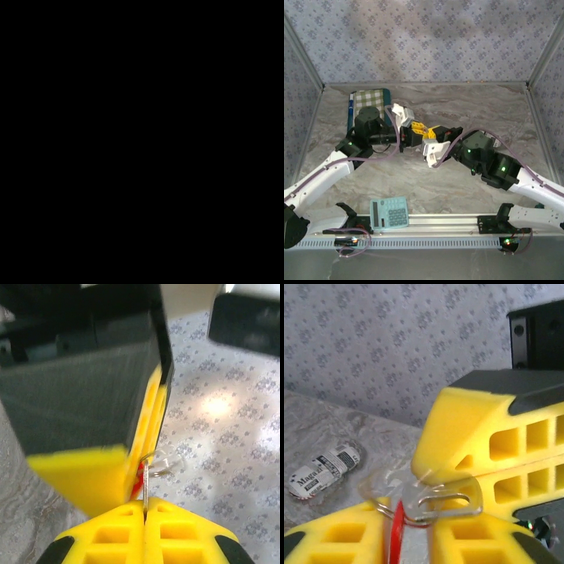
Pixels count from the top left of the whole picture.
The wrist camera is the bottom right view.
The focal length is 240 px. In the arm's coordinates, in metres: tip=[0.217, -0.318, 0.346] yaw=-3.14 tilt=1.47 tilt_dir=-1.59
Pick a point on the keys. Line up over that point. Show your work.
Keys: at (474, 501)
Spot straight below the gripper: (408, 508)
Error right in the picture ≈ 0.017 m
Error up in the picture ≈ -0.011 m, ignoring height (the point only appears above the landing spot because of the viewpoint)
Picture right, in the arm's axes = (cos(yaw), sin(yaw)) = (cos(-3.14), sin(-3.14)) = (-1.000, -0.002)
Picture up, in the arm's axes = (-sin(yaw), cos(yaw)) = (0.002, -1.000)
Move = error right * picture right + error up * picture up = 0.017 * (-1.000, -0.002) + (-0.011) * (0.002, -1.000) = (-0.017, 0.011) m
Goal = tip + move = (0.217, -0.318) + (-0.017, 0.011) = (0.200, -0.307) m
Distance to move = sqrt((-0.017)^2 + 0.011^2) = 0.02025 m
Lined up already (within 0.02 m)? 0.02025 >= 0.02, so no
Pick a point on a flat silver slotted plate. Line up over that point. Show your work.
Flat silver slotted plate: at (447, 501)
Spot straight below the gripper: (408, 508)
Error right in the picture ≈ 0.010 m
Error up in the picture ≈ -0.009 m, ignoring height (the point only appears above the landing spot because of the viewpoint)
Picture right, in the arm's axes = (cos(yaw), sin(yaw)) = (cos(-3.14), sin(-3.14)) = (-1.000, -0.002)
Picture up, in the arm's axes = (-sin(yaw), cos(yaw)) = (0.002, -1.000)
Move = error right * picture right + error up * picture up = 0.010 * (-1.000, -0.002) + (-0.009) * (0.002, -1.000) = (-0.010, 0.009) m
Goal = tip + move = (0.217, -0.318) + (-0.010, 0.009) = (0.207, -0.309) m
Distance to move = sqrt((-0.010)^2 + 0.009^2) = 0.013 m
Lined up already (within 0.02 m)? 0.013 < 0.02, so yes
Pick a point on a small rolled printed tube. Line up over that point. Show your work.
Small rolled printed tube: at (324, 471)
Spot straight below the gripper: (408, 508)
Error right in the picture ≈ -0.121 m
Error up in the picture ≈ 0.282 m
Picture right, in the arm's axes = (cos(yaw), sin(yaw)) = (cos(-3.14), sin(-3.14)) = (-1.000, -0.002)
Picture up, in the arm's axes = (-sin(yaw), cos(yaw)) = (0.002, -1.000)
Move = error right * picture right + error up * picture up = -0.121 * (-1.000, -0.002) + 0.282 * (0.002, -1.000) = (0.122, -0.282) m
Goal = tip + move = (0.217, -0.318) + (0.122, -0.282) = (0.339, -0.600) m
Distance to move = sqrt(0.122^2 + (-0.282)^2) = 0.307 m
Lined up already (within 0.02 m)? 0.307 >= 0.02, so no
